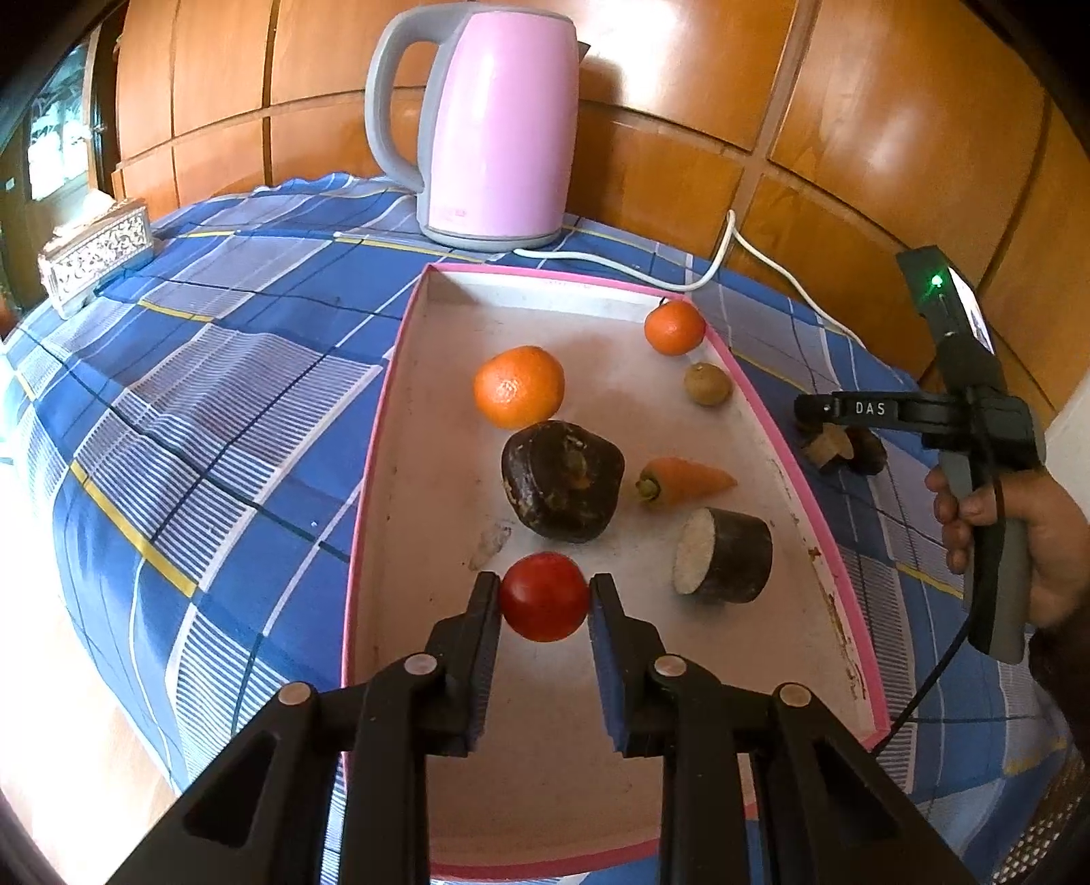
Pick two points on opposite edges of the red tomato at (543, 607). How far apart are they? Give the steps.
Actual span ≈ 2.5 cm
Opposite edges: (543, 551), (543, 642)
Span in the image = 642 - 551 = 91 px
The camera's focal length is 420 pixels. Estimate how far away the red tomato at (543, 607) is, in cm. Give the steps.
Distance = focal length * actual span / span in the image = 420 * 2.5 / 91 = 11.5 cm
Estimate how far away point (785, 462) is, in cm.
18.1
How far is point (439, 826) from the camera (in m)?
0.090
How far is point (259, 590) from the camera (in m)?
0.125
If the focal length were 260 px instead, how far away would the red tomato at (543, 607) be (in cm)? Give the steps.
Distance = focal length * actual span / span in the image = 260 * 2.5 / 91 = 7.1 cm
